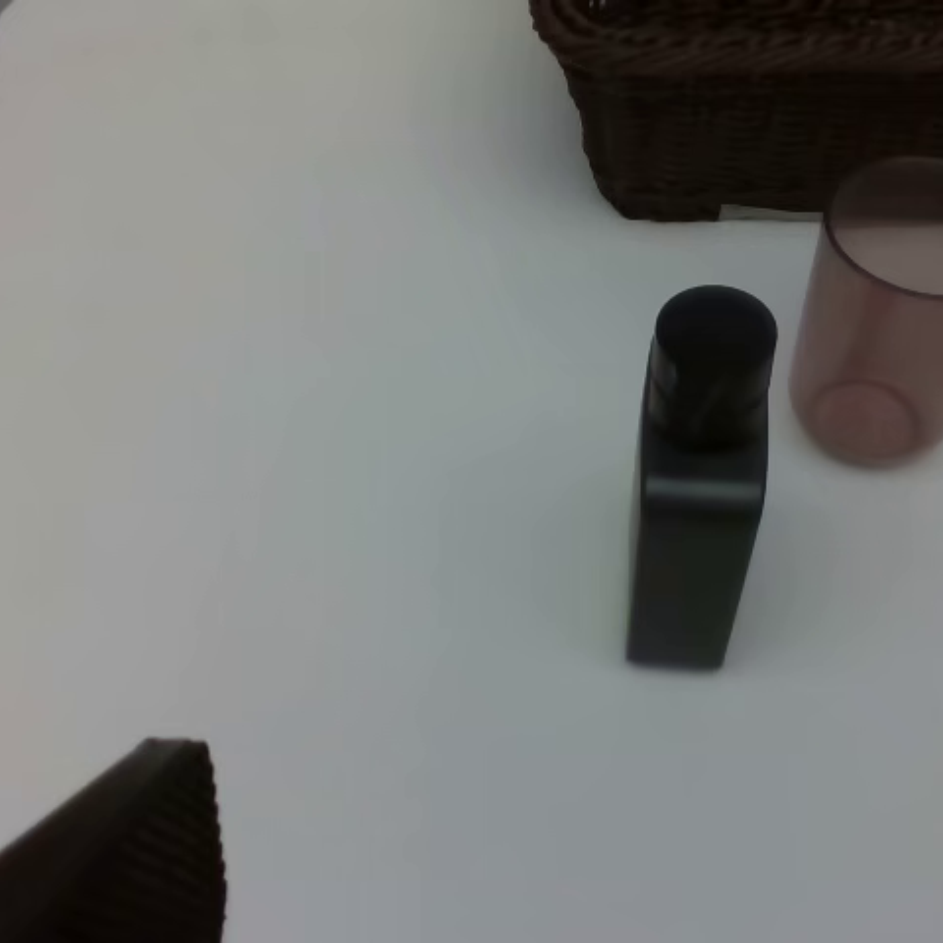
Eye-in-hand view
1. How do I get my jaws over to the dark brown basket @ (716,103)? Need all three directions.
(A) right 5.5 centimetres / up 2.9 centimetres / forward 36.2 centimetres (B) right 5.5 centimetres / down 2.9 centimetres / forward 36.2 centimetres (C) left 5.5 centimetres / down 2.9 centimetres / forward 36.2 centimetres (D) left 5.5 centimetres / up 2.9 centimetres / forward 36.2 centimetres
(A)
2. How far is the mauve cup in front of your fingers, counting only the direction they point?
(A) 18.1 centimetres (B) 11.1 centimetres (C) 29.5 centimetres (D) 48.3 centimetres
(C)
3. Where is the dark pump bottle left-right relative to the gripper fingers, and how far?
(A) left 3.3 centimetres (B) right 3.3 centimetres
(B)
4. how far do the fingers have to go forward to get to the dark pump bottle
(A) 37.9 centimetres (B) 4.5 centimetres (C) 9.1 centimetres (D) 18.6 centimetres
(D)
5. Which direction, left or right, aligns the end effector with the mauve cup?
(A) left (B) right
(B)
